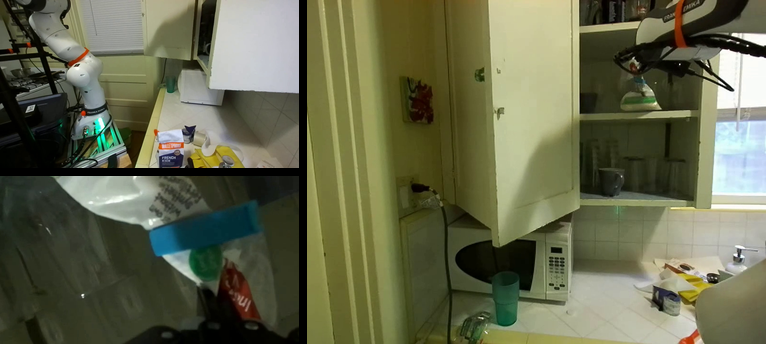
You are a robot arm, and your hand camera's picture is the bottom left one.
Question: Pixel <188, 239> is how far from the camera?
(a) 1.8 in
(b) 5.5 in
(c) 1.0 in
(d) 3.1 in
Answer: b

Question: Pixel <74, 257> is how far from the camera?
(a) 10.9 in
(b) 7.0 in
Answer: a

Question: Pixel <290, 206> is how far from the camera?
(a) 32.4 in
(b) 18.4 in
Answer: b

